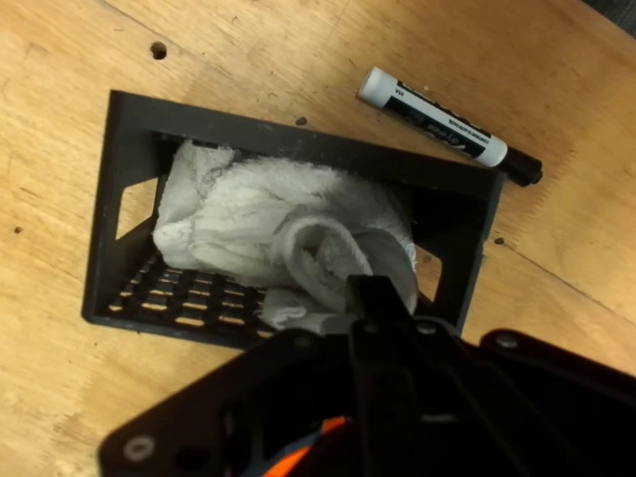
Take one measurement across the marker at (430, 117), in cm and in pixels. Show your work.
True size: about 11.9 cm
Edge pixels: (364, 80), (539, 180)
Apparent size = sqrt((539 - 364)^2 + (180 - 80)^2) = 202 px
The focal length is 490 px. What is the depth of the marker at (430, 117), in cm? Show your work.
Distance from the camera = focal length * true size / apparent size = 490 * 11.9 / 202 = 28.9 cm
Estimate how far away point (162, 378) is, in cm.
31.2
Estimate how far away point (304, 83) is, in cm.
28.3
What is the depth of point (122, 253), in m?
0.190
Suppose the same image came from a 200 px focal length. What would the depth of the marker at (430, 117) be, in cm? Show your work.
Distance from the camera = focal length * true size / apparent size = 200 * 11.9 / 202 = 11.8 cm
